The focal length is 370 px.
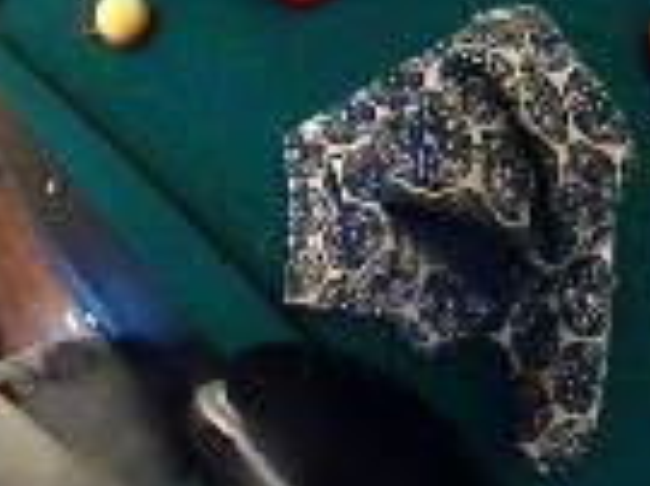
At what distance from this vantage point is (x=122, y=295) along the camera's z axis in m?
0.288

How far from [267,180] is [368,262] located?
0.102 meters

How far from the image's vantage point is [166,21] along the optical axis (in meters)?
0.334

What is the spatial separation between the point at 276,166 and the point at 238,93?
0.076 m

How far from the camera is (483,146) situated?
15.5 centimetres

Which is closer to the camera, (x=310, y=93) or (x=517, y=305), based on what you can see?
(x=517, y=305)

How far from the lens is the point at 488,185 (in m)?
0.153

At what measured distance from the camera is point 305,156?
26.8 cm

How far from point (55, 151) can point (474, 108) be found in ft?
1.252

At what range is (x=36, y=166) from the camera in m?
0.342

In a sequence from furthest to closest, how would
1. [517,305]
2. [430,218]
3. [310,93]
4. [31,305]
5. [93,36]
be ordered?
[31,305] > [93,36] > [310,93] > [517,305] > [430,218]

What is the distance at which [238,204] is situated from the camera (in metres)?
0.295

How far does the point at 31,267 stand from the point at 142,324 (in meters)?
1.686

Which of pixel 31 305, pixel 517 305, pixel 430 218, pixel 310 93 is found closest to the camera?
pixel 430 218

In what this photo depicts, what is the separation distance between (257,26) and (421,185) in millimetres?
243

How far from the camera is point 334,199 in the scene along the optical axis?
0.261 metres

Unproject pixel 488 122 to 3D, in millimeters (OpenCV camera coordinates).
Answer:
(71, -50, 158)

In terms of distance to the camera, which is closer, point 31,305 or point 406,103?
point 406,103

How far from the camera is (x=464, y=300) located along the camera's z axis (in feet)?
0.733

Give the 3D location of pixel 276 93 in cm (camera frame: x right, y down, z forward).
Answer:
(-3.2, -11.9, 29.2)

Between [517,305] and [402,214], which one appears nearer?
[402,214]

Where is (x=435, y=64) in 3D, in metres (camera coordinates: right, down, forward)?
(0.048, -0.071, 0.150)

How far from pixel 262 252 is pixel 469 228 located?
0.170 m
